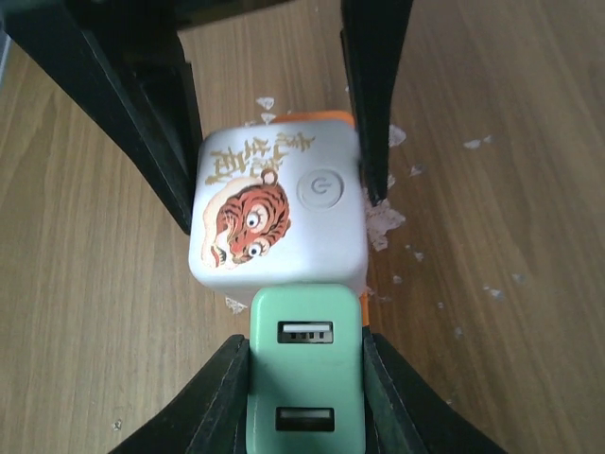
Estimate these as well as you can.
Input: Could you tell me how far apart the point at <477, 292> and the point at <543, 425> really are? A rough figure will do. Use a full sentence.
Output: The straight-line distance between the point at <477, 292> and the point at <543, 425> is 6 cm.
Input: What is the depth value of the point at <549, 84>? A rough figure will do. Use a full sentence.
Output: In this image, the depth of the point at <549, 84> is roughly 23 cm.
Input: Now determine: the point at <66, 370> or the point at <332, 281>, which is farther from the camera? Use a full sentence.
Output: Between the point at <66, 370> and the point at <332, 281>, the more distant from the lens is the point at <66, 370>.
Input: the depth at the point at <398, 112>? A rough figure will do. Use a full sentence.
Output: The point at <398, 112> is at a depth of 24 cm.
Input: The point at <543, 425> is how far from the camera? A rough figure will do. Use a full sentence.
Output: The depth of the point at <543, 425> is 17 cm.
